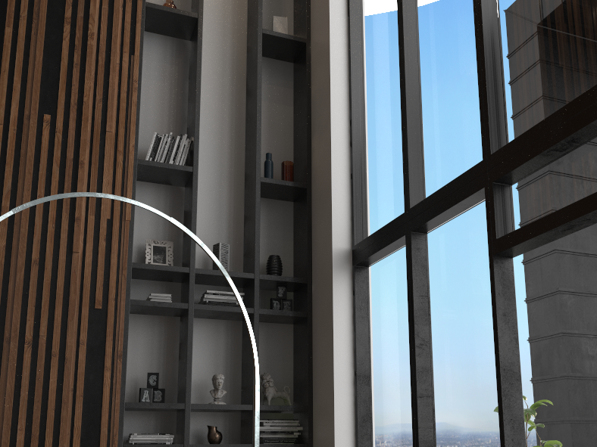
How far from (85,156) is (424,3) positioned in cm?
258

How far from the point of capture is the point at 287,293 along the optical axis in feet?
18.4

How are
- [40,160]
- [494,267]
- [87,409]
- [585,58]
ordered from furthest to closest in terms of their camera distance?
[40,160], [87,409], [494,267], [585,58]

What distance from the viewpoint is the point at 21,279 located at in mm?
4429

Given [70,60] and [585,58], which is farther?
[70,60]

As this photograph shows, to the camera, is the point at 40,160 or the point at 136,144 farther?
the point at 136,144

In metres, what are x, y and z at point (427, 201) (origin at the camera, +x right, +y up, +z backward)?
(0.79, 0.13, -4.10)

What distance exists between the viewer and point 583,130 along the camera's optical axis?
9.68 ft

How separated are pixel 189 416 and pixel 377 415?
4.46 ft

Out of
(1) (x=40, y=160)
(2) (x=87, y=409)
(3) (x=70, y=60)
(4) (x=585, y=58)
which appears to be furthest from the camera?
(3) (x=70, y=60)

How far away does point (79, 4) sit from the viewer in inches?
206

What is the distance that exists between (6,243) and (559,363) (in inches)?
196

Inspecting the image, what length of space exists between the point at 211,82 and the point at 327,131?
124cm

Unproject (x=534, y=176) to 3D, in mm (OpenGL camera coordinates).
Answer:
(1179, 232, -3346)

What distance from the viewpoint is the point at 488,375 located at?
3.45 m

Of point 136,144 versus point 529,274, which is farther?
point 529,274

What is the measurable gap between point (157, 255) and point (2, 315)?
125 cm

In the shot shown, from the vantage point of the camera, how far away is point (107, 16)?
17.3 ft

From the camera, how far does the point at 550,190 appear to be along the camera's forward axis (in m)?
3.22

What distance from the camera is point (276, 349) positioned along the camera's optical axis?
5.42m

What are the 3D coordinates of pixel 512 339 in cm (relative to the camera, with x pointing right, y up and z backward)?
(108, -58, -328)

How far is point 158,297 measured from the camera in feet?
16.1

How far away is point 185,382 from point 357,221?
1778 mm
